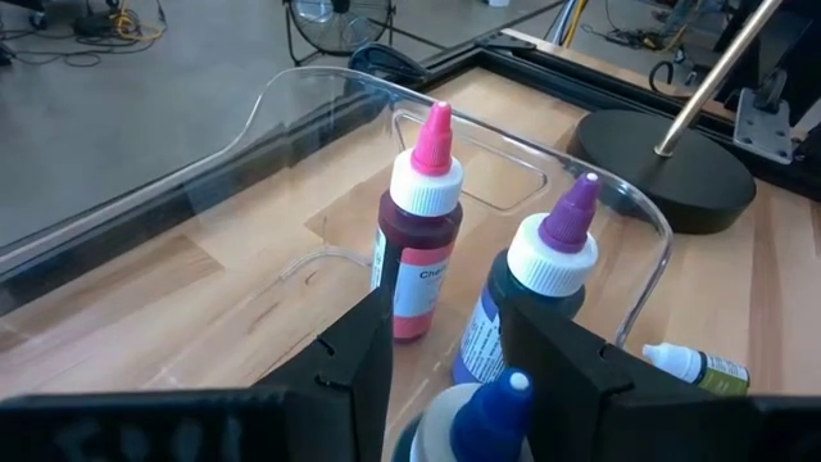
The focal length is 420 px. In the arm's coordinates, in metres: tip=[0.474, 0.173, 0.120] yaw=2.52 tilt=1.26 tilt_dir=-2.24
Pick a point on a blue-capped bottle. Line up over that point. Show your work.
Blue-capped bottle: pixel (481, 411)
Where the gripper would land: below the picture
Gap right in the picture ≈ 0.003 m
Gap up in the picture ≈ -0.032 m, after correcting for the viewing angle (in raw pixels, the point is above the landing spot)
Picture right, in the arm's axes = (cos(yaw), sin(yaw)) = (cos(2.52), sin(2.52)) = (-0.813, 0.582)
Picture up, in the arm's axes = (-sin(yaw), cos(yaw)) = (-0.582, -0.813)
Move = gap right * picture right + gap up * picture up = 0.003 * (-0.813, 0.582) + (-0.032) * (-0.582, -0.813) = (0.016, 0.028) m
New position = tip + move = (0.474, 0.173) + (0.016, 0.028) = (0.490, 0.201) m
Length of the move = sqrt(0.016^2 + 0.028^2) = 0.032 m
Lined up already (within 0.02 m)? 0.032 >= 0.02, so no
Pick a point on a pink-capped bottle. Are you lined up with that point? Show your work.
Pink-capped bottle: pixel (420, 222)
Where the gripper would land: below the picture
Gap right in the picture ≈ -0.005 m
Gap up in the picture ≈ 0.054 m
Picture right, in the arm's axes = (cos(yaw), sin(yaw)) = (cos(2.52), sin(2.52)) = (-0.813, 0.582)
Picture up, in the arm's axes = (-sin(yaw), cos(yaw)) = (-0.582, -0.813)
Move = gap right * picture right + gap up * picture up = -0.005 * (-0.813, 0.582) + 0.054 * (-0.582, -0.813) = (-0.027, -0.047) m
New position = tip + move = (0.474, 0.173) + (-0.027, -0.047) = (0.447, 0.126) m
Length of the move = sqrt((-0.027)^2 + (-0.047)^2) = 0.054 m
Lined up (within 0.02 m)? 0.054 >= 0.02, so no
